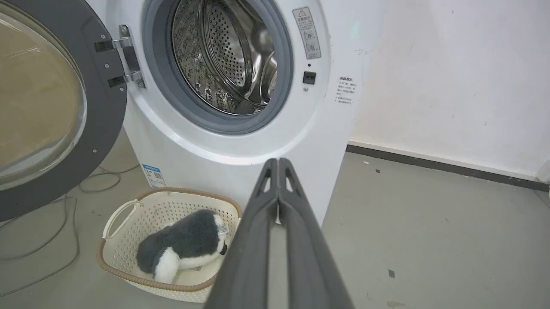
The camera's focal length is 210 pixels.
Say the depth of the white wall at pixel x=451, y=86. In m, please. Reply in plain English.

The depth is 0.731 metres.

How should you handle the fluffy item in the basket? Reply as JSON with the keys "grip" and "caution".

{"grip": "close gently around its thick middle", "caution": "avoid snagging the basket's rim or pulling on the fur"}

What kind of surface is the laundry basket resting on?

It is resting on a smooth grey floor.

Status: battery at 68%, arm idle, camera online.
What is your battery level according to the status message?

68%

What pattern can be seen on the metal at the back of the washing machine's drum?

Many small round holes

